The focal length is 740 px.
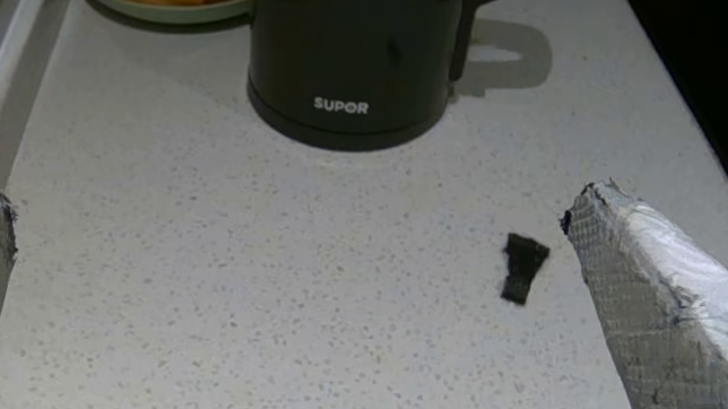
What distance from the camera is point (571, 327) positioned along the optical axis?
16.19 inches

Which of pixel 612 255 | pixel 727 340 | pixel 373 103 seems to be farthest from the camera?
pixel 373 103

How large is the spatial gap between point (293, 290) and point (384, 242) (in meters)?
0.07

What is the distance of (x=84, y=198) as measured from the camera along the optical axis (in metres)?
0.44

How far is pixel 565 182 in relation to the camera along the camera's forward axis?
49.1 centimetres

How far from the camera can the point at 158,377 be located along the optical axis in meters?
0.36

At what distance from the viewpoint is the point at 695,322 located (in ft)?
0.32

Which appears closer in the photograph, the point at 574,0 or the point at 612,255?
the point at 612,255

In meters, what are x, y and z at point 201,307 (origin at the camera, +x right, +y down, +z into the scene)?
(-0.089, 0.057, 0.392)

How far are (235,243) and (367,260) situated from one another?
7.8cm

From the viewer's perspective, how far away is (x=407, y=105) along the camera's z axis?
474 millimetres

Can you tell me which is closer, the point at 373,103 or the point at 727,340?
the point at 727,340

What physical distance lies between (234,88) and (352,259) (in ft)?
0.57

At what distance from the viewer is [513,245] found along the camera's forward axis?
1.472ft

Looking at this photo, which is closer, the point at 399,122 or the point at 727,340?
the point at 727,340

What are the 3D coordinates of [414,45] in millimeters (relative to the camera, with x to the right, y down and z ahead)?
(27, -91, 442)

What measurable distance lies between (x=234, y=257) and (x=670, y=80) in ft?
1.15

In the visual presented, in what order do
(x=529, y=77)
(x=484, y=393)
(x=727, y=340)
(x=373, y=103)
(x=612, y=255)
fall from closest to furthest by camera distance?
(x=727, y=340) → (x=612, y=255) → (x=484, y=393) → (x=373, y=103) → (x=529, y=77)

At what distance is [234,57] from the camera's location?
550 millimetres

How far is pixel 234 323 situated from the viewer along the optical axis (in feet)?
1.27

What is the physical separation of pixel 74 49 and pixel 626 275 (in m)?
0.52

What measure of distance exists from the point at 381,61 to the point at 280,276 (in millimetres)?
139

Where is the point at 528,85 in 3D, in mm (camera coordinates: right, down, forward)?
(114, -85, 562)
